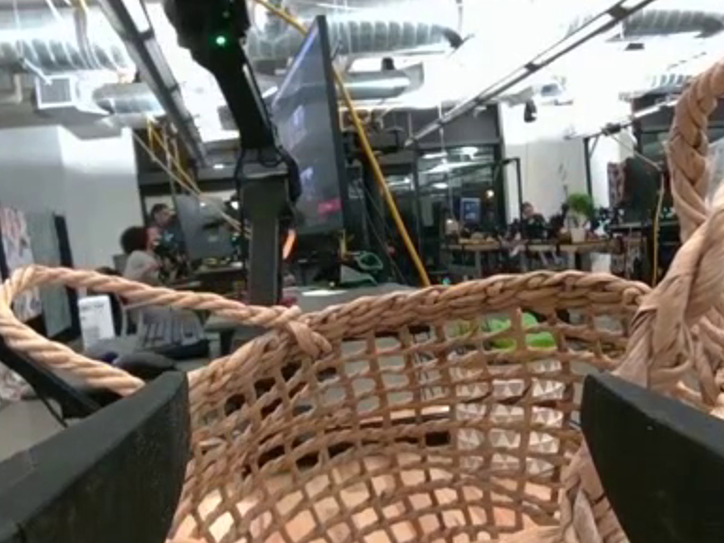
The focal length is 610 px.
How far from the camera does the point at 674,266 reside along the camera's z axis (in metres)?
0.128

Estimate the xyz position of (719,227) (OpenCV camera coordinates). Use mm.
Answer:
(70, -9, 123)

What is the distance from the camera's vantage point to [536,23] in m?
5.140

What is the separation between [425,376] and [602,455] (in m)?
0.292

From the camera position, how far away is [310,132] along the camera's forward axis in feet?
4.198

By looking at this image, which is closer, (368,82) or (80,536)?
(80,536)

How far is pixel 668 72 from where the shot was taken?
18.173 ft

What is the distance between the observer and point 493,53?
17.366 ft

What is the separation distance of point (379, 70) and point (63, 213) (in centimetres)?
307.8

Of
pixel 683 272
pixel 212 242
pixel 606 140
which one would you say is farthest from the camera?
pixel 606 140

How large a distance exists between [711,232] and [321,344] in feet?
0.890

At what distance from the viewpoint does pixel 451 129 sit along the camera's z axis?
566.0 centimetres

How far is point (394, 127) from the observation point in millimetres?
5674

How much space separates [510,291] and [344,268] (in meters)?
1.252

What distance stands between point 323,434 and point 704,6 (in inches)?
235.50

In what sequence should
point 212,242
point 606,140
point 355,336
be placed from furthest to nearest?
point 606,140, point 212,242, point 355,336

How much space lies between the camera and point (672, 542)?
85 mm

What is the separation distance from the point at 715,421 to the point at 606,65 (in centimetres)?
614.3

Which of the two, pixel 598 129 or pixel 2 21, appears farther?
pixel 598 129

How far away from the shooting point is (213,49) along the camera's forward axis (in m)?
0.638

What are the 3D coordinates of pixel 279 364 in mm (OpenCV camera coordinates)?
(-50, 57, 370)

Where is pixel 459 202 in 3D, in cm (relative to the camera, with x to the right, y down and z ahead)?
(87.5, -62.2, 565.0)

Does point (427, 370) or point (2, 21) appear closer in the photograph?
point (427, 370)
